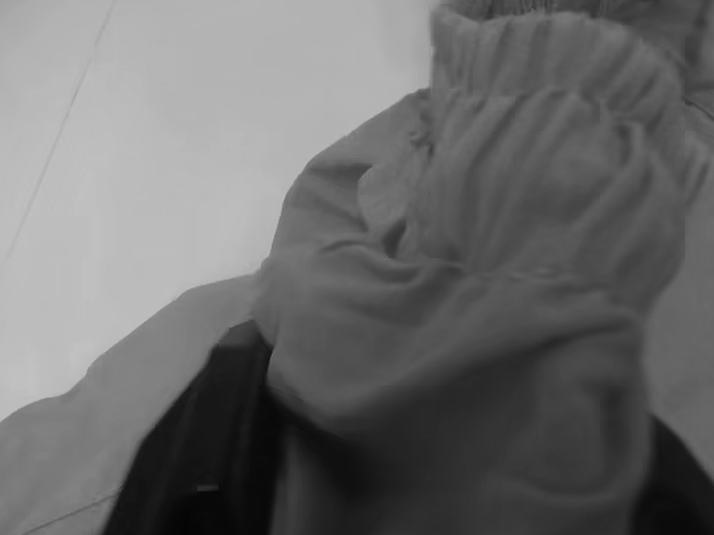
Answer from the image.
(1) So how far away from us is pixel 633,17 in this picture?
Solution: approximately 19.1 centimeters
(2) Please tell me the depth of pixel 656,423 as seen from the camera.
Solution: approximately 6.4 centimeters
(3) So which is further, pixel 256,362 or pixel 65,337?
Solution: pixel 65,337
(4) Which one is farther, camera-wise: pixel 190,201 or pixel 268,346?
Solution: pixel 190,201
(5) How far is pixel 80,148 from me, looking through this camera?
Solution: approximately 32.1 centimeters
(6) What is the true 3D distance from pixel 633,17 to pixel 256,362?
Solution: approximately 19.5 centimeters
